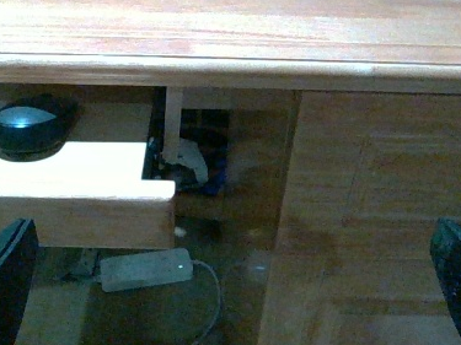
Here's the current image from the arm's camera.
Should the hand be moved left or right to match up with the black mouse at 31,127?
Going by the photo, left.

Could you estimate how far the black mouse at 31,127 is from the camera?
Approximately 33.0 cm.

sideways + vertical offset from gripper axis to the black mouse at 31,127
Go 11.1 cm left and 9.7 cm down.

